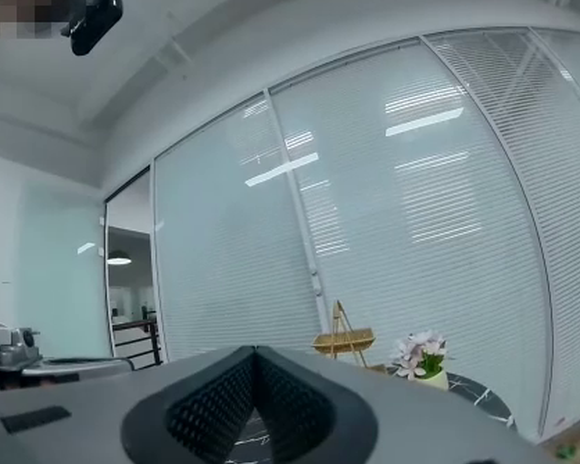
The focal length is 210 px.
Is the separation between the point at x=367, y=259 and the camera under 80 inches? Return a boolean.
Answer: true
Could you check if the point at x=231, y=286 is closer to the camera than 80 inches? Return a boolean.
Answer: true
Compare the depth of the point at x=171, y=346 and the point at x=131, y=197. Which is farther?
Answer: the point at x=131, y=197
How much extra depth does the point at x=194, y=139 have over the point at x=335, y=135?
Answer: 13.0 inches
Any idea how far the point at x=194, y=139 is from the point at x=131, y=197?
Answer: 45.4 inches
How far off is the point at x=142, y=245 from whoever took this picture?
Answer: 118.4 inches
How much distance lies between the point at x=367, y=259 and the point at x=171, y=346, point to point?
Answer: 50.9 inches
